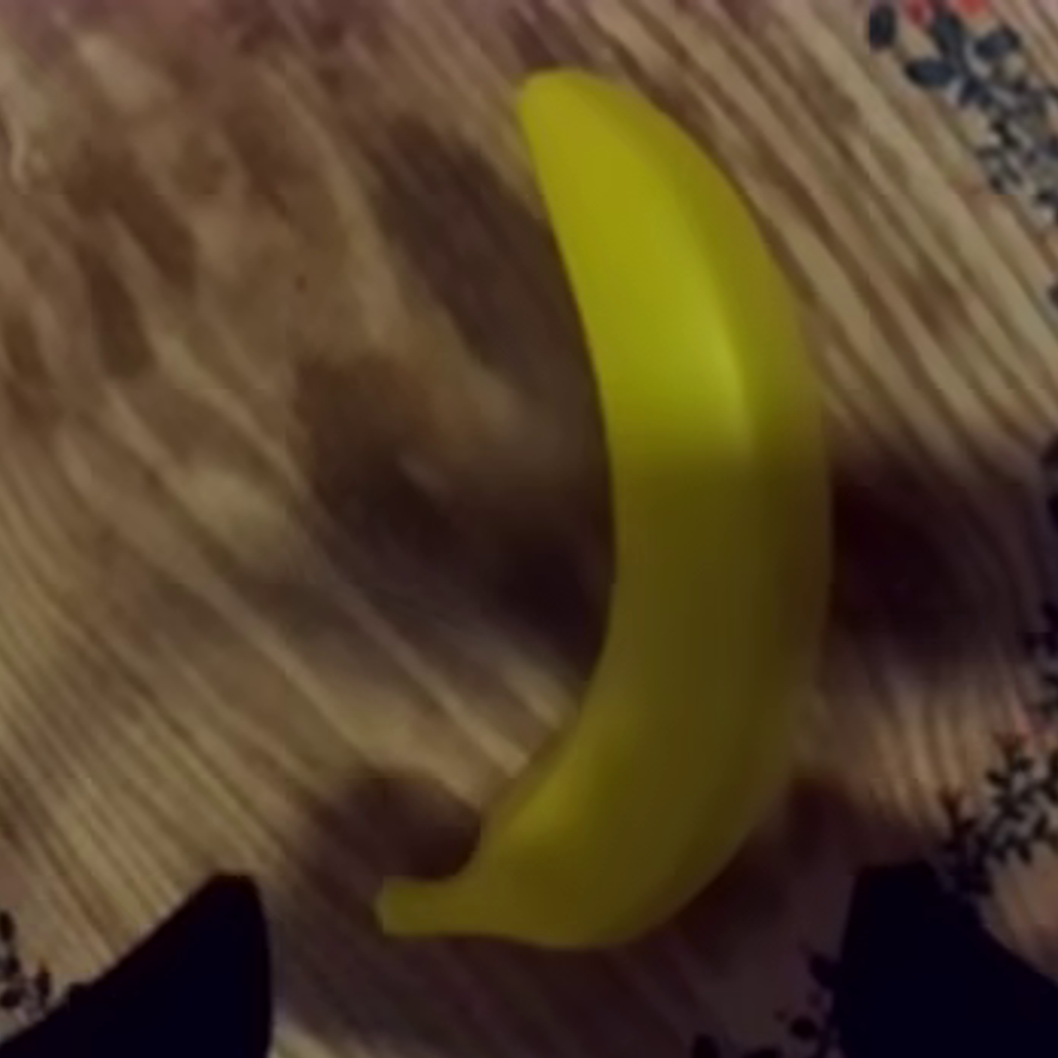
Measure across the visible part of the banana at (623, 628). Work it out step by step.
Real size ≈ 14.0 cm
Edge pixels: (567, 946), (708, 156)
Size in pixels = sqrt((708 - 567)^2 + (946 - 156)^2) = 802 px
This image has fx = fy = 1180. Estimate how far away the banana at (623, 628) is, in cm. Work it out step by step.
Distance from the camera = focal length * real size / size in pixels = 1180 * 14.0 / 802 = 20.6 cm
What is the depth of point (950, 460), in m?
0.190
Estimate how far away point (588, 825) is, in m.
0.198
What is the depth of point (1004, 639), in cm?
19.2
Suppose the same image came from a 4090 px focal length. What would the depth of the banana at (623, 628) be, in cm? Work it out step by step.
Distance from the camera = focal length * real size / size in pixels = 4090 * 14.0 / 802 = 71.4 cm
